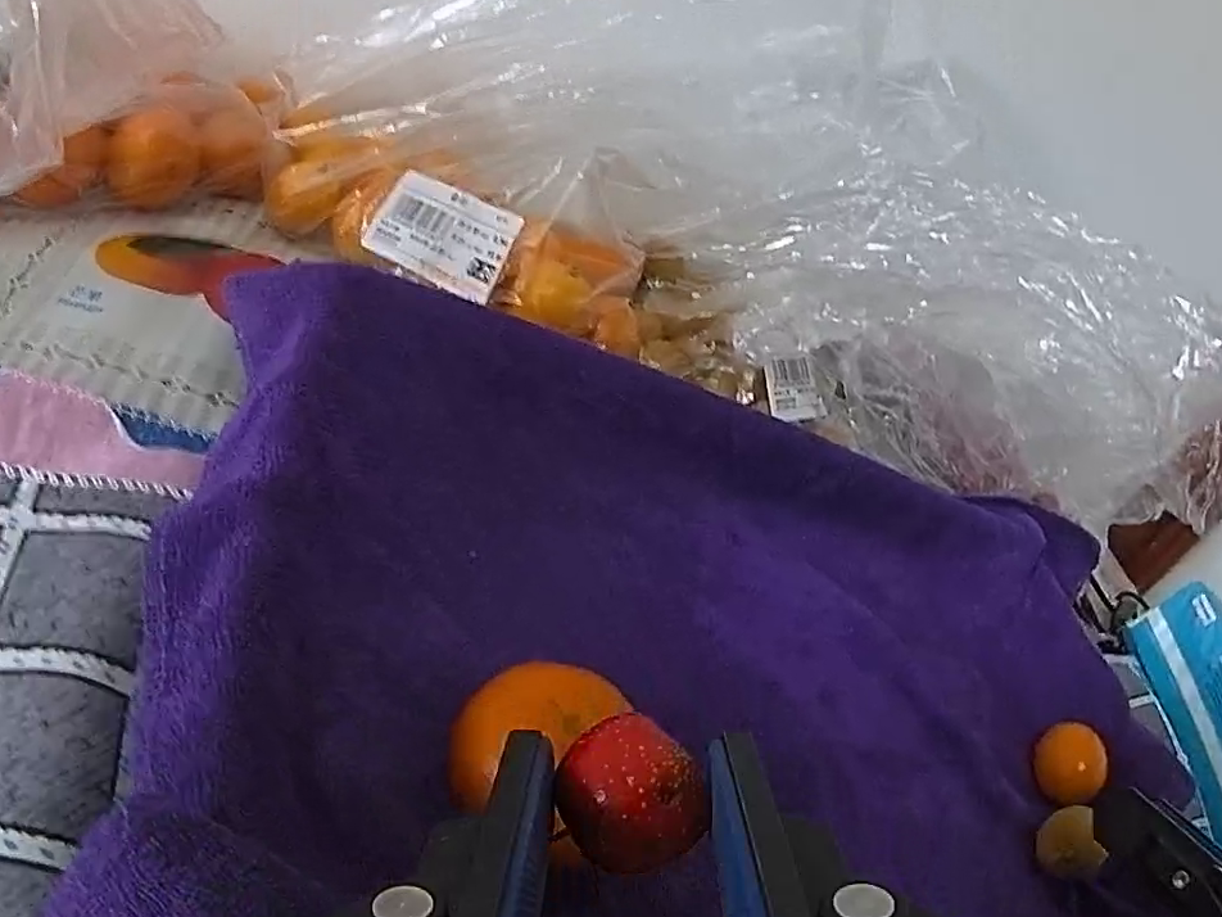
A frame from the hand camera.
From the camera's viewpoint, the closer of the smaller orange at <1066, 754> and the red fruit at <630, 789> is the red fruit.
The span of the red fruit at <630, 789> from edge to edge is 22 mm.
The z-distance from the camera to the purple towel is 208 mm.
